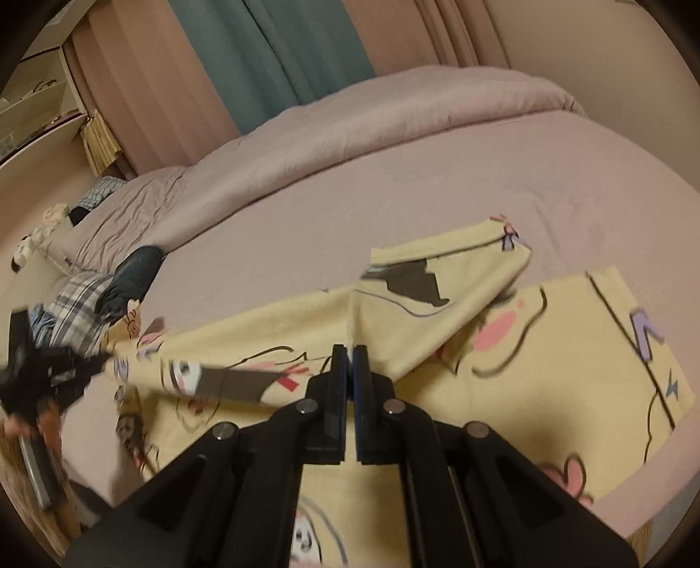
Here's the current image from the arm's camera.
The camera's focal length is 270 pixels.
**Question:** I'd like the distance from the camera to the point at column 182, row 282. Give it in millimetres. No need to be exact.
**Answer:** 478mm

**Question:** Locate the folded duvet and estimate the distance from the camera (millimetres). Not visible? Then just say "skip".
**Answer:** column 350, row 122, 507mm

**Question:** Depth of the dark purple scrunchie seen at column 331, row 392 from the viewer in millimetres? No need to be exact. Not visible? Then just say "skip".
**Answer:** skip

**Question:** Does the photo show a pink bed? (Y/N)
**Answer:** Y

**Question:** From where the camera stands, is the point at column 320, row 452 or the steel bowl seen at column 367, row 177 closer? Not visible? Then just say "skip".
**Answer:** skip

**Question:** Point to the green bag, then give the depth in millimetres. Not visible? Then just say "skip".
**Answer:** skip

